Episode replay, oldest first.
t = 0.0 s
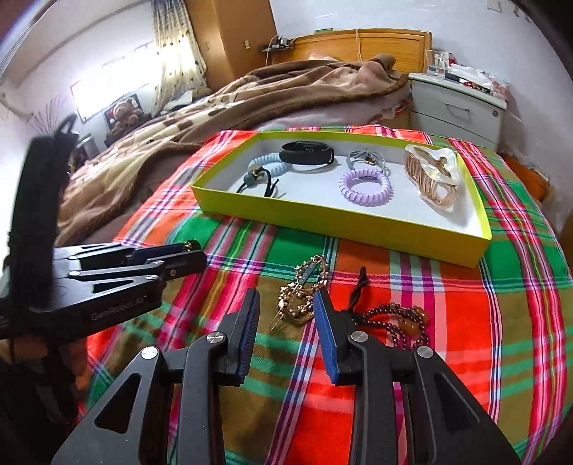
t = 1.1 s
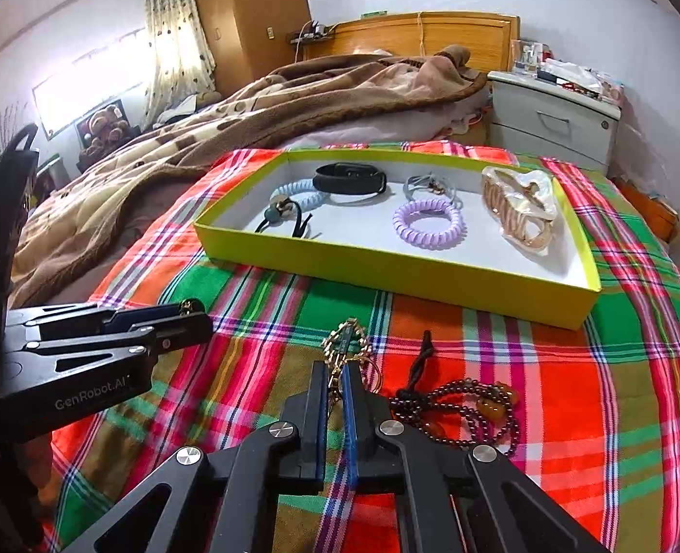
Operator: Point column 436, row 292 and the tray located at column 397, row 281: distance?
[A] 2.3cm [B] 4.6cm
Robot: [A] 2.3cm
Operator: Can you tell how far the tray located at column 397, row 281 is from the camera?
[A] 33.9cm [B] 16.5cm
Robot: [B] 16.5cm
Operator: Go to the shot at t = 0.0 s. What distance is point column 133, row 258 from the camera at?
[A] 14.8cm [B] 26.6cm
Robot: [A] 14.8cm
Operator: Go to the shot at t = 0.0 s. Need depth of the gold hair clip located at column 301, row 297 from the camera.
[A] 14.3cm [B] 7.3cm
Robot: [A] 14.3cm
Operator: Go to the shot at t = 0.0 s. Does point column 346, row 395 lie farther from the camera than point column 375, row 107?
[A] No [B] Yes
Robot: [A] No
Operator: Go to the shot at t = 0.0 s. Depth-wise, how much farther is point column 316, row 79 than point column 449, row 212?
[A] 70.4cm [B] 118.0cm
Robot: [A] 70.4cm
